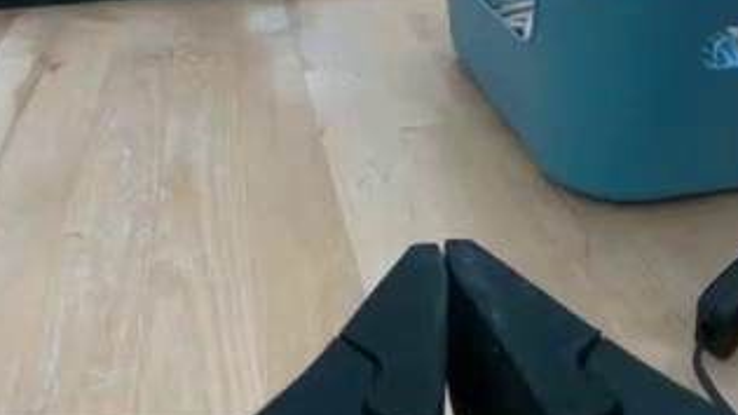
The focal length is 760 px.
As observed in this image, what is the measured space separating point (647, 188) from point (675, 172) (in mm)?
15

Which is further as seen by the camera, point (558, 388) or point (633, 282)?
point (633, 282)

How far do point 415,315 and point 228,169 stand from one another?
35.9 cm

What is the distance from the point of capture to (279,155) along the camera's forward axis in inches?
17.22

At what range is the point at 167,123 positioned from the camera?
0.482 metres

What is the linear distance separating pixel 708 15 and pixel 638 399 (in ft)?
0.951

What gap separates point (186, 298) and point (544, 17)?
0.204 m

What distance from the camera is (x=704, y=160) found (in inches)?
14.36

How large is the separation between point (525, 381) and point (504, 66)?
366mm

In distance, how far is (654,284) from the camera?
0.332 m

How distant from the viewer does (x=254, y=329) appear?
0.315m

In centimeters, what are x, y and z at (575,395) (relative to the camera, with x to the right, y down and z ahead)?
(1.7, 1.5, 6.4)

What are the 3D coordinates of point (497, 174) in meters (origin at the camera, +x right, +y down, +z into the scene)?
(0.069, -0.018, 0.408)

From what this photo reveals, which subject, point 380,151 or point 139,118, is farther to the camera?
point 139,118

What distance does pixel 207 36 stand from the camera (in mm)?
606

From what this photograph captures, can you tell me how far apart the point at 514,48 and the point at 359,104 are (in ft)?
0.428

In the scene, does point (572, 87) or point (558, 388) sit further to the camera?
point (572, 87)

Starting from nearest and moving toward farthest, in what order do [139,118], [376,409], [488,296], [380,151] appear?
[376,409] < [488,296] < [380,151] < [139,118]

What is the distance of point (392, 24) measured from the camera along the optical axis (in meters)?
0.611

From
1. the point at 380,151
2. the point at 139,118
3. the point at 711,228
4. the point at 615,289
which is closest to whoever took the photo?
the point at 615,289

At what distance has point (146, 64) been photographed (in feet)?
1.851

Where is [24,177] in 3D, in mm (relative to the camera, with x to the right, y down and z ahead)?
(-198, -18, 433)

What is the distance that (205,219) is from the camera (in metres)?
0.383
